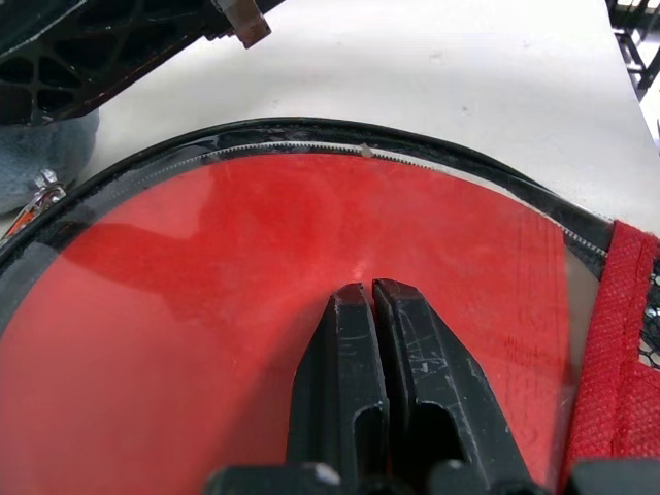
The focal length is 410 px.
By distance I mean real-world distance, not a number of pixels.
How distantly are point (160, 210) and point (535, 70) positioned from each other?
0.629 ft

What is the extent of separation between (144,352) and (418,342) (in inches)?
2.82

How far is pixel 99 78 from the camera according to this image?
0.112m

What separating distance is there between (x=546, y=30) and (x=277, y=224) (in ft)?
0.702

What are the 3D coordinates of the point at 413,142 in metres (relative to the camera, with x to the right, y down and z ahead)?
(0.029, -0.038, 0.142)

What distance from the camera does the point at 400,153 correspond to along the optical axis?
14.0cm

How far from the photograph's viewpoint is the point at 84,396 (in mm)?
97

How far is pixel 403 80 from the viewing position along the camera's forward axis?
204mm

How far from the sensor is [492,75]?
0.203 metres

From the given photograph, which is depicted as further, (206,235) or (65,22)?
(206,235)

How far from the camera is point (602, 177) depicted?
0.151 meters

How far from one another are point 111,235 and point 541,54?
22.5 centimetres

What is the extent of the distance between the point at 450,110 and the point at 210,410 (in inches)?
6.35

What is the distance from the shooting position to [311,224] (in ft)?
0.408

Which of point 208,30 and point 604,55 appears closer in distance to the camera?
point 208,30

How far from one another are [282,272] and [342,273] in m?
0.017

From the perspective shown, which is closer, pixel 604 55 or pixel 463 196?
pixel 463 196

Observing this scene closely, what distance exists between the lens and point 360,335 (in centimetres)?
7.1

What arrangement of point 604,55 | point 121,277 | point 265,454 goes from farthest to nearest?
point 604,55, point 121,277, point 265,454

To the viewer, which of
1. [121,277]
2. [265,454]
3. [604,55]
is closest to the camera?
[265,454]

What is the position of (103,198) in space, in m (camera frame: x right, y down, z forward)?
(-0.075, -0.017, 0.133)

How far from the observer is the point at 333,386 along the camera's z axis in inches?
2.47

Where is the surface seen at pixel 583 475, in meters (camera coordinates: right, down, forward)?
(0.028, 0.025, 0.044)
